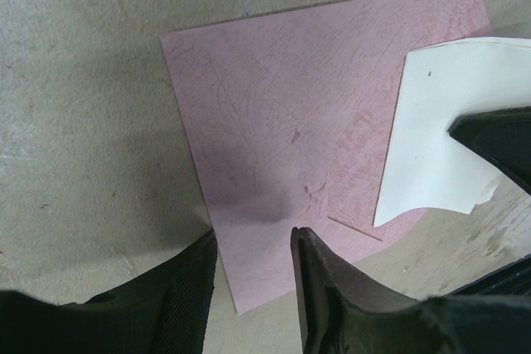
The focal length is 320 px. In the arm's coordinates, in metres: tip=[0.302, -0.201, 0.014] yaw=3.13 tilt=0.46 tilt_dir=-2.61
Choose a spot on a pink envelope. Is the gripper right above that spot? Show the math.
Pink envelope: pixel (285, 77)
Going straight down, the gripper lands at: (253, 221)
Error right in the picture ≈ 0.013 m
Error up in the picture ≈ 0.069 m
Picture right, in the arm's axes = (cos(yaw), sin(yaw)) = (cos(3.13), sin(3.13)) = (-1.000, 0.012)
Picture up, in the arm's axes = (-sin(yaw), cos(yaw)) = (-0.012, -1.000)
Move = error right · picture right + error up · picture up = 0.013 · (-1.000, 0.012) + 0.069 · (-0.012, -1.000) = (-0.014, -0.069) m
New position = tip + move = (0.302, -0.201) + (-0.014, -0.069) = (0.288, -0.270) m
Length of the move = √((-0.014)² + (-0.069)²) = 0.070 m
Lined up (within 0.02 m)? 0.070 ≥ 0.02, so no
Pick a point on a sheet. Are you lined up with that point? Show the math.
Sheet: pixel (474, 75)
Going straight down, the gripper lands at: (253, 221)
Error right in the picture ≈ 0.114 m
Error up in the picture ≈ 0.060 m
Picture right, in the arm's axes = (cos(yaw), sin(yaw)) = (cos(3.13), sin(3.13)) = (-1.000, 0.012)
Picture up, in the arm's axes = (-sin(yaw), cos(yaw)) = (-0.012, -1.000)
Move = error right · picture right + error up · picture up = 0.114 · (-1.000, 0.012) + 0.060 · (-0.012, -1.000) = (-0.115, -0.059) m
New position = tip + move = (0.302, -0.201) + (-0.115, -0.059) = (0.187, -0.260) m
Length of the move = √((-0.115)² + (-0.059)²) = 0.129 m
Lined up (within 0.02 m)? 0.129 ≥ 0.02, so no
